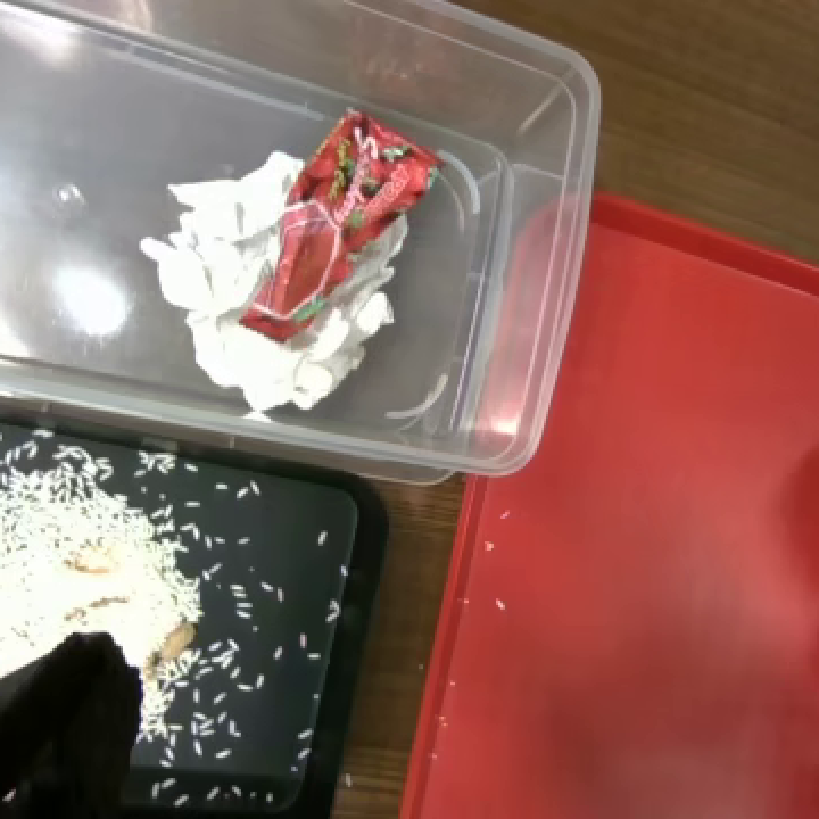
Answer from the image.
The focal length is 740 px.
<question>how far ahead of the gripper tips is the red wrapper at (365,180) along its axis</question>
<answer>I'd say 0.306 meters.</answer>
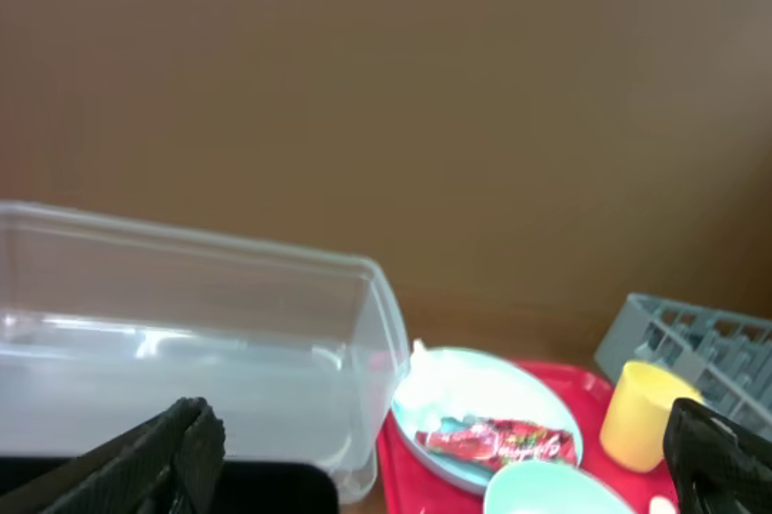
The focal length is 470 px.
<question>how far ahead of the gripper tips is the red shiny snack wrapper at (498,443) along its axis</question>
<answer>I'd say 0.207 meters.</answer>
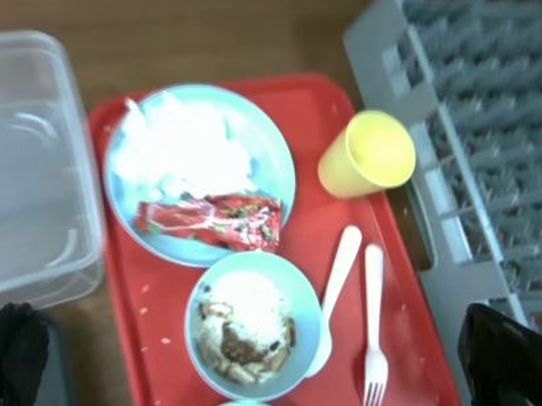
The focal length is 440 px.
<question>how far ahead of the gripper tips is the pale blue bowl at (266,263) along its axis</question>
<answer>I'd say 0.245 meters.</answer>
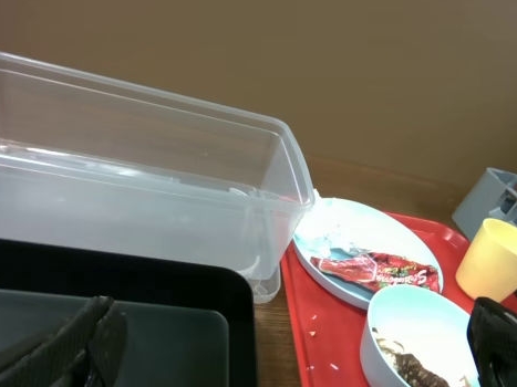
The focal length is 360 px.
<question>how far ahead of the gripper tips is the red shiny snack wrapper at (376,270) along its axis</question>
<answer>I'd say 0.227 meters.</answer>
